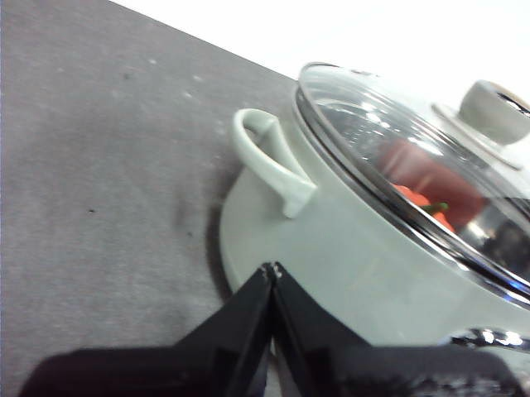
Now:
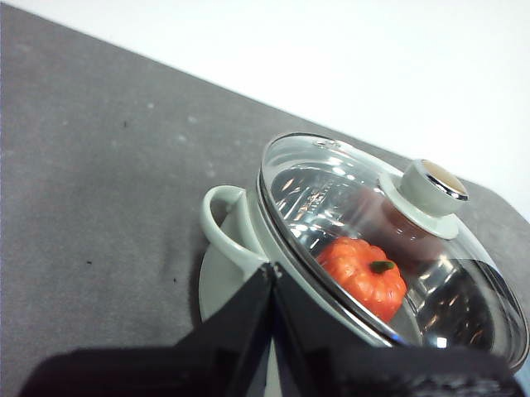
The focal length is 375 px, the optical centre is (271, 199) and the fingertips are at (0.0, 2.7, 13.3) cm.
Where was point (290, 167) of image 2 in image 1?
[324, 104]
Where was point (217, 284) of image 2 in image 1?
[246, 228]
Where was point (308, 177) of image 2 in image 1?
[339, 122]
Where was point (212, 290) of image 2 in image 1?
[239, 236]
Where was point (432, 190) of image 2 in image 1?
[504, 109]
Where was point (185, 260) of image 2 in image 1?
[200, 214]
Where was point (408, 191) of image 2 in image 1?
[471, 115]
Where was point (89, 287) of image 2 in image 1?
[92, 236]
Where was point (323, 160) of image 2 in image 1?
[356, 104]
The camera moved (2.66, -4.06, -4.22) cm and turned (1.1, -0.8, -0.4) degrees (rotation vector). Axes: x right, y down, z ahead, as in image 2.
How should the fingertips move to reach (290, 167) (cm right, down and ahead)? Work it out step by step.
Same point in image 1: (324, 104)
Lens distortion: small
With the camera's turn undone = (324, 104) rotated by (-1.1, 0.8, 0.4) degrees = (330, 112)
Shift in y = 112 - 167 = -55 px
Pixels from centre = 112 - 199 = -87 px
Depth = (focal length * move down - pixels from centre * move ahead) / shift = (375 * (-4.06) - (-87) * (-4.22)) / (-55) = (-1522.5 - 367.14) / (-55) = -1889.64 / (-55) = 34.4 cm
Right of the camera = (x - centre x) * depth / focal length = (290 - 271) * 34.4 / 375 = 1.7 cm
Down from the camera = (y - centre y) * depth / focal length = (167 - 199) * 34.4 / 375 = -2.9 cm
Offset = (right, down, depth) - fingertips = (1.7, -2.9, 34.4) - (0.0, 2.7, 13.3) = (1.7, -5.6, 21.1) cm
If I closed now, would that point be between the fingertips? no
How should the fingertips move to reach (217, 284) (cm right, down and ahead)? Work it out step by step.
Same point in image 1: (246, 228)
Lens distortion: small
With the camera's turn undone = (246, 228) rotated by (-1.1, 0.8, 0.4) degrees = (251, 235)
Shift in y = 235 - 284 = -49 px
Pixels from centre = 235 - 199 = 36 px
Depth = (focal length * move down - pixels from centre * move ahead) / shift = (375 * (-4.06) - 36 * (-4.22)) / (-49) = (-1522.5 - (-151.92)) / (-49) = -1370.58 / (-49) = 28.0 cm
Right of the camera = (x - centre x) * depth / focal length = (217 - 271) * 28.0 / 375 = -4.0 cm
Down from the camera = (y - centre y) * depth / focal length = (284 - 199) * 28.0 / 375 = 6.3 cm
Offset = (right, down, depth) - fingertips = (-4.0, 6.3, 28.0) - (0.0, 2.7, 13.3) = (-4.0, 3.6, 14.7) cm
If I closed now, would that point be between the fingertips? no
